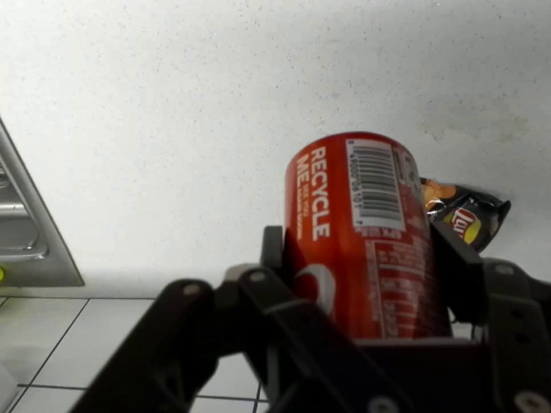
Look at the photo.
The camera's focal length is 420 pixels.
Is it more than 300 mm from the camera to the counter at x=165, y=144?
yes
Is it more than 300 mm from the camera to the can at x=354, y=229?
no
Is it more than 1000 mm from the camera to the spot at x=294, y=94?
no
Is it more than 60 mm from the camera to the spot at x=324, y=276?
yes
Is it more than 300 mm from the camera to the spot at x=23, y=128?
yes
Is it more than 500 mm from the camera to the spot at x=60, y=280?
yes
